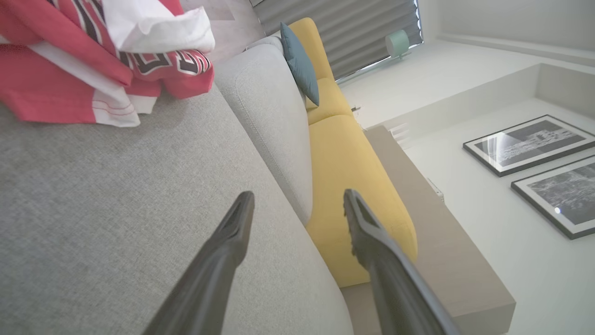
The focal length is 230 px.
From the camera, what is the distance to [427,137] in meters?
2.011

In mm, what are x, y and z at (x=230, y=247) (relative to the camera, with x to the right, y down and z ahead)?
(-22, 24, 76)

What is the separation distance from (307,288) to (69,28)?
44.1 cm

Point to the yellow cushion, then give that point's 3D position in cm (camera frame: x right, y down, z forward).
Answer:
(349, 177), at (23.5, -0.3, 102.7)

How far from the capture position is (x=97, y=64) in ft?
0.430

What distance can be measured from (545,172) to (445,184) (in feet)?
1.714

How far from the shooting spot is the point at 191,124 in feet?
0.877

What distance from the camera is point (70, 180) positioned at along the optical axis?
0.447 ft

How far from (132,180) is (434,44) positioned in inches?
159.89

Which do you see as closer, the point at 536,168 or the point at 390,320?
the point at 390,320

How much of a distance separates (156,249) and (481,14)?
3.617 meters

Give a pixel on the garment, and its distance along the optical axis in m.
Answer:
[56,79], 0.128 m

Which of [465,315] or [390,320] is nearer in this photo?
[390,320]

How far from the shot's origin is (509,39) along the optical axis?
214.1cm

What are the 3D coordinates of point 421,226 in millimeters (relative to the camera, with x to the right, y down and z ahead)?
(590, 232, 1070)

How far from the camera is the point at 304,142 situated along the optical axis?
3.533 feet

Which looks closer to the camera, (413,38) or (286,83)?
(286,83)

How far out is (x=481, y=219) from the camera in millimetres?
1251

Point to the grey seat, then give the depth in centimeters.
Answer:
(115,209), 15.6 centimeters

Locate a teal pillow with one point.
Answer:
[300,64]

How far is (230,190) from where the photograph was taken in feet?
0.968
